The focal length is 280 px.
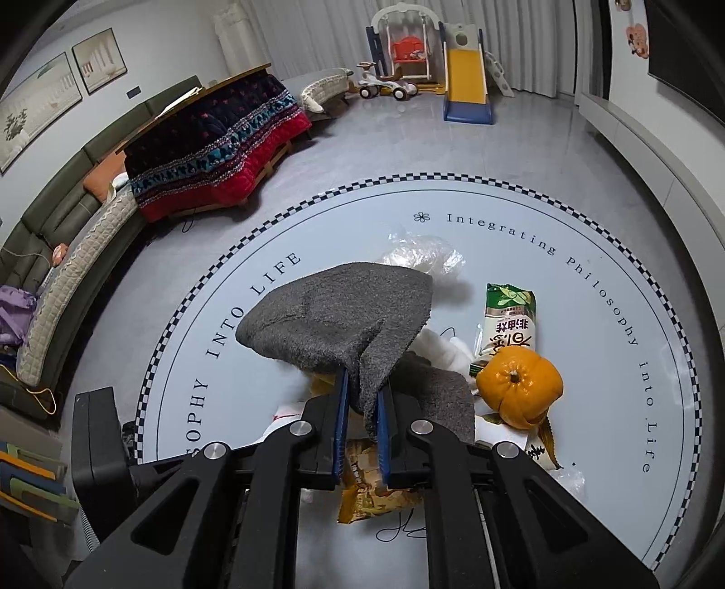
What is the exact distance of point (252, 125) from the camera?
3.866ft

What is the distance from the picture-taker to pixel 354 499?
0.560 ft

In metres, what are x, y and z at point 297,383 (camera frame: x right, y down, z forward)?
(-0.066, 0.081, 0.276)

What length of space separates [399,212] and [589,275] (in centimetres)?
29.0

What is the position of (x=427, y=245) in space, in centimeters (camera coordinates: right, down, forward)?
(7.1, -6.5, 28.9)

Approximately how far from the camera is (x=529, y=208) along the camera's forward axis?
1.172ft

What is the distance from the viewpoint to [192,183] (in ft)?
3.80

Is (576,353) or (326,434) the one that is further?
(576,353)

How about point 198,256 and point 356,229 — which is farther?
point 198,256

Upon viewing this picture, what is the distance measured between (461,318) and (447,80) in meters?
2.50

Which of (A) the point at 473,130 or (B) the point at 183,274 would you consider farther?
(A) the point at 473,130

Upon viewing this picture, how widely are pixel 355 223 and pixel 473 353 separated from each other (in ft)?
0.83

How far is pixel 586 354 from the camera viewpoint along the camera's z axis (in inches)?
8.81

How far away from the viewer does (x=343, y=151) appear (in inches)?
59.10

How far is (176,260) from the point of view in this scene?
4.009ft

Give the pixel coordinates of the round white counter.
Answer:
(602,272)

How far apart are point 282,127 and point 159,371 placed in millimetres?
1635

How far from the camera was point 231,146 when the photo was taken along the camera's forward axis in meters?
1.03
